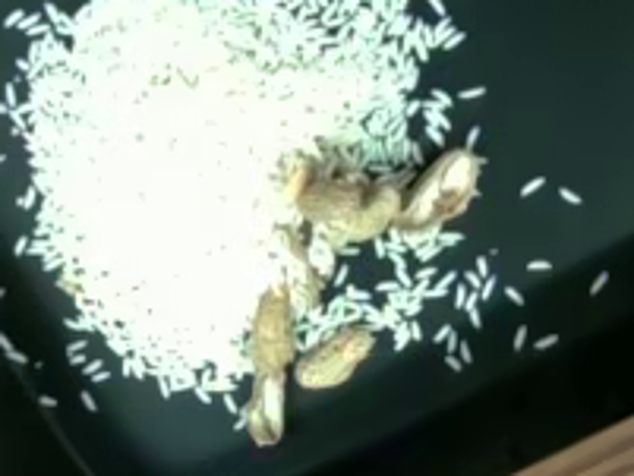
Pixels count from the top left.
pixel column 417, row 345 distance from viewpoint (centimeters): 29.5
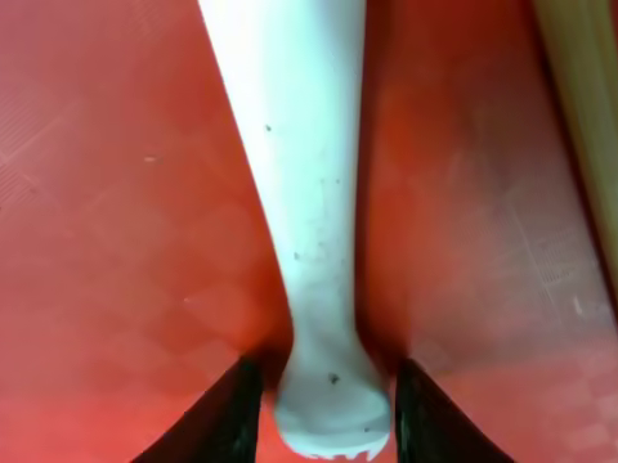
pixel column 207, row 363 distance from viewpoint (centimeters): 9.5
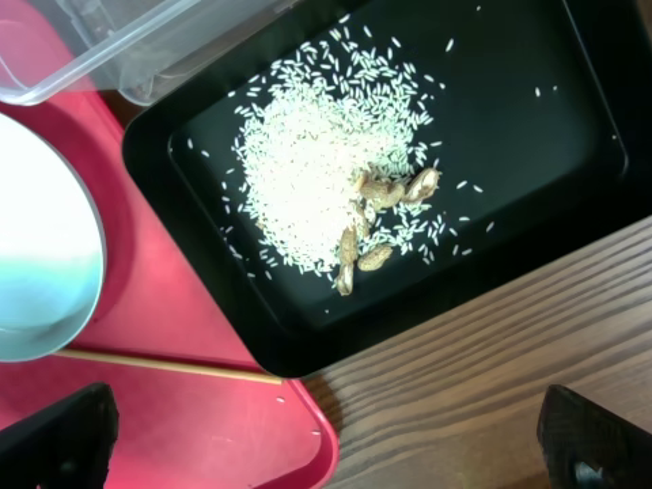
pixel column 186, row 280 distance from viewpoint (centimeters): 31.5
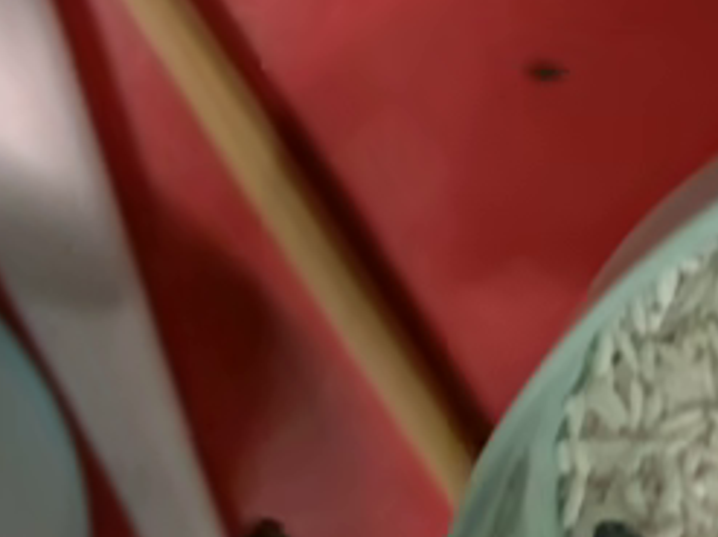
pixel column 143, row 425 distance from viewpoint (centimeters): 14.4
